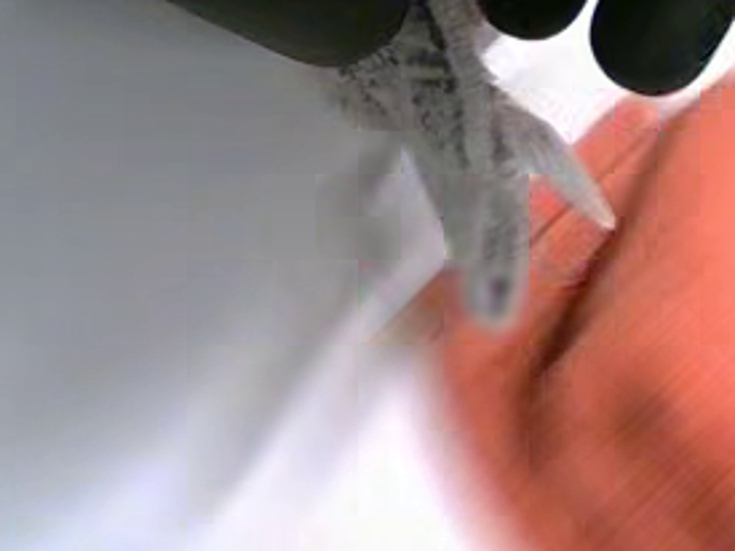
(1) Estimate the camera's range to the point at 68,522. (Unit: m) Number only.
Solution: 0.195
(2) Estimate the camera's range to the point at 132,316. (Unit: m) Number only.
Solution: 0.217
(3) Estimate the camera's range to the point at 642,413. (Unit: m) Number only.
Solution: 0.237
